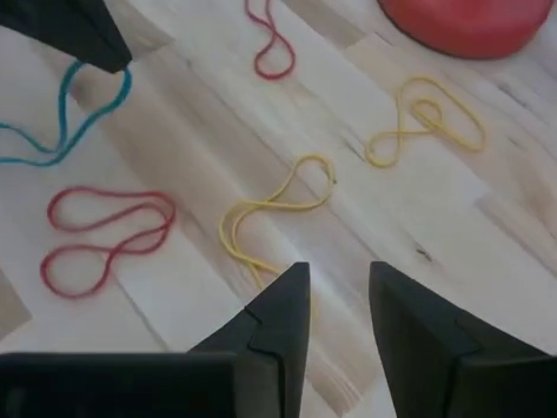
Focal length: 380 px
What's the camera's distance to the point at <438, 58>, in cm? about 29.7 centimetres
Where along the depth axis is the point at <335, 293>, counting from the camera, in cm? about 22.1 centimetres
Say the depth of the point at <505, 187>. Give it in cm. about 25.5 centimetres
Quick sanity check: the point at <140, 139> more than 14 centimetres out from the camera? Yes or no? yes
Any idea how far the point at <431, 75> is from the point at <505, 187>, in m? about 0.103 metres
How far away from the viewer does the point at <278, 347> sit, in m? about 0.061 metres
